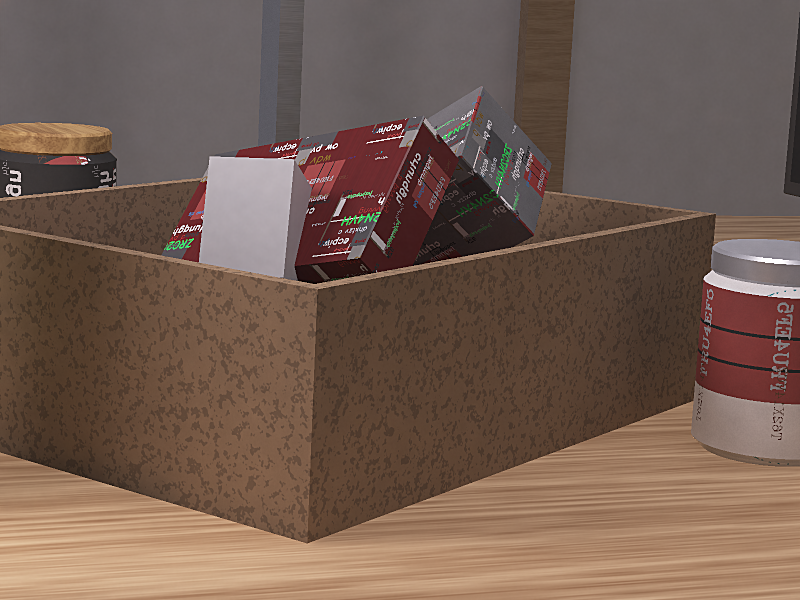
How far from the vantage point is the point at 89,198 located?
3.525 feet

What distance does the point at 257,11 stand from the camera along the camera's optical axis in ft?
12.158

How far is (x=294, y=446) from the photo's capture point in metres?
0.815

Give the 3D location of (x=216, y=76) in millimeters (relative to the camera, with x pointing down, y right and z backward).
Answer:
(-471, -387, -3717)

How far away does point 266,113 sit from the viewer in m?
2.942

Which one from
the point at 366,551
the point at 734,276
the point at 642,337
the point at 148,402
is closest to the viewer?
the point at 366,551

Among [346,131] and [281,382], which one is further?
[346,131]

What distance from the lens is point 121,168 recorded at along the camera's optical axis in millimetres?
3719

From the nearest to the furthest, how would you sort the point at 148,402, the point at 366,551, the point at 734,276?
the point at 366,551
the point at 148,402
the point at 734,276

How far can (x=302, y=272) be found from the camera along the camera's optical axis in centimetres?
95.3

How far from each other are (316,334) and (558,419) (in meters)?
0.235

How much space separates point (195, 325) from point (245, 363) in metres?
0.035

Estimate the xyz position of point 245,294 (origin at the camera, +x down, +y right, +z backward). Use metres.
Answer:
(-0.003, -0.072, -0.821)

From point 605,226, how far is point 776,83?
114.55 inches

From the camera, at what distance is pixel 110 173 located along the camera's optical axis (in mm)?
1219

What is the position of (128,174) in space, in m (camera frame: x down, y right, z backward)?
(-0.265, -0.573, -3.724)

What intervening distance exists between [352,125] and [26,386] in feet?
9.517

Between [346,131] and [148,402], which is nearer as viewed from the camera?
[148,402]

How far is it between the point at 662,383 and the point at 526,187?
15.2cm

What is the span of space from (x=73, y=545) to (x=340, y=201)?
0.261m

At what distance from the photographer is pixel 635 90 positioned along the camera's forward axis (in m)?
3.886

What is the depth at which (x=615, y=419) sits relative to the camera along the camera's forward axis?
104.6cm
